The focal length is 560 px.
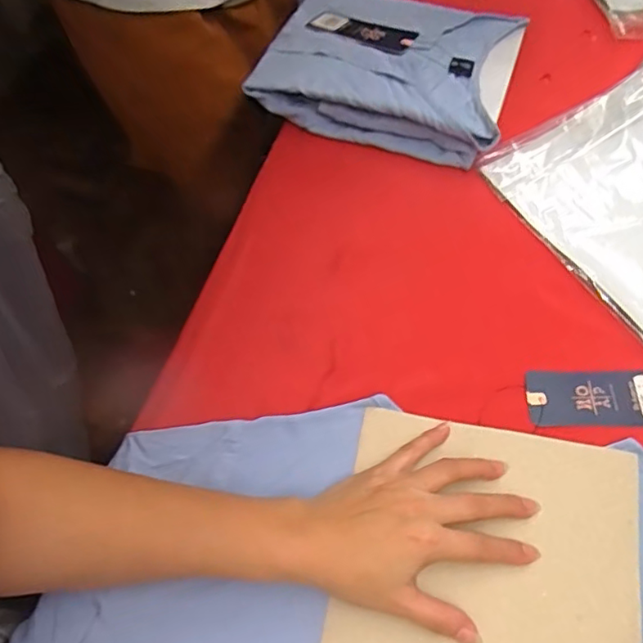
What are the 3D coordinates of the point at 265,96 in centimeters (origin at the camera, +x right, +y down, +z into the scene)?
(-5.7, -23.2, 59.2)

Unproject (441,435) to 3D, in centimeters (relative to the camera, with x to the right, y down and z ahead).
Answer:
(9.0, 8.6, 41.3)

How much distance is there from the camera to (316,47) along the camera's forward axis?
0.62m

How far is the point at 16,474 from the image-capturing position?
332 millimetres

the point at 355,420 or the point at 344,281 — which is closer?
the point at 355,420

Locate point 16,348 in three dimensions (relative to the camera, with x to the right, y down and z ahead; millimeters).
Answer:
(-406, 37, 776)

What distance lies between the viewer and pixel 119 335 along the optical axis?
5.020 ft

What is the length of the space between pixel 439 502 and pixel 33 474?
0.823 ft

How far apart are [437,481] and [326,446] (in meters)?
0.09

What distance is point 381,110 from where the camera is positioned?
0.57 meters

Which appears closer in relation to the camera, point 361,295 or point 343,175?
point 361,295

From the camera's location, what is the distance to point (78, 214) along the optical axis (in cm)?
165.2

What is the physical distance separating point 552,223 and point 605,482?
0.26 metres

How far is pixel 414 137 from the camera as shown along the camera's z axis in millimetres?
566

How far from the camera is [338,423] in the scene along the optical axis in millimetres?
427

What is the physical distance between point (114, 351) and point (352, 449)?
124.8 centimetres

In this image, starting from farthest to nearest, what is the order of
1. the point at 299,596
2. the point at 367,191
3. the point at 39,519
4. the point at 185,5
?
the point at 185,5
the point at 367,191
the point at 299,596
the point at 39,519

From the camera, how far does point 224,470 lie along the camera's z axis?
1.357 feet

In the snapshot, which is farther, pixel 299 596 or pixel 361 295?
pixel 361 295

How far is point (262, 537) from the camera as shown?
346mm

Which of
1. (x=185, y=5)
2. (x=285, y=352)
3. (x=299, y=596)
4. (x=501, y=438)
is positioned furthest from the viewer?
(x=185, y=5)

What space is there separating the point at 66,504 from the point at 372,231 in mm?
330

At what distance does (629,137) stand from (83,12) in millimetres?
623
